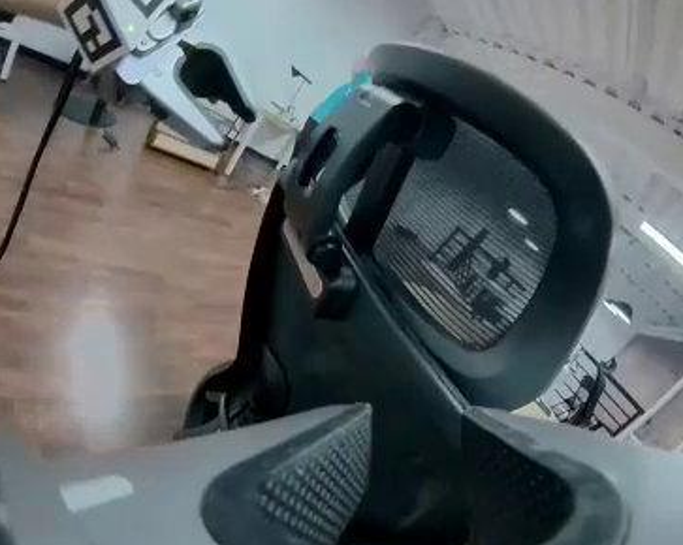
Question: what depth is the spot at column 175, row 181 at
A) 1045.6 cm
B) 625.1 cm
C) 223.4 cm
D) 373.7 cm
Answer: C)

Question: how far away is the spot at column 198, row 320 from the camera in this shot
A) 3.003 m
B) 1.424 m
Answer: B)

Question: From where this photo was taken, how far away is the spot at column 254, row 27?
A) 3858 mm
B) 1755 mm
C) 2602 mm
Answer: C)

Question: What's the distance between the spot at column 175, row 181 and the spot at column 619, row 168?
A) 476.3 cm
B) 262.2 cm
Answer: A)

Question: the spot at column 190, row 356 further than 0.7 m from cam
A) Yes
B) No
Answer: A)

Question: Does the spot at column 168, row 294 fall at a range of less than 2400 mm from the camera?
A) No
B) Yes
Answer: B)

